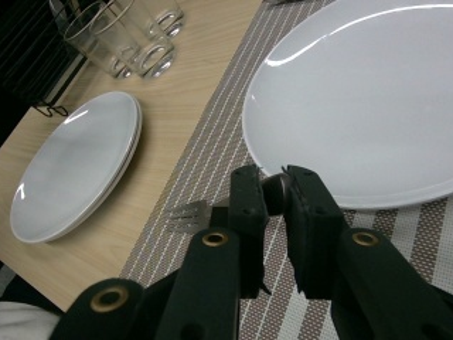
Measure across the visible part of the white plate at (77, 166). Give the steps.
Real span ~ 19.5 cm
Opposite edges: (19, 239), (132, 98)
Span in the image = sqrt((132 - 19)**2 + (239 - 98)**2) = 181 px
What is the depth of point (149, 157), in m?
0.325
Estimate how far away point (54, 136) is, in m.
0.425
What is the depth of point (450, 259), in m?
0.153
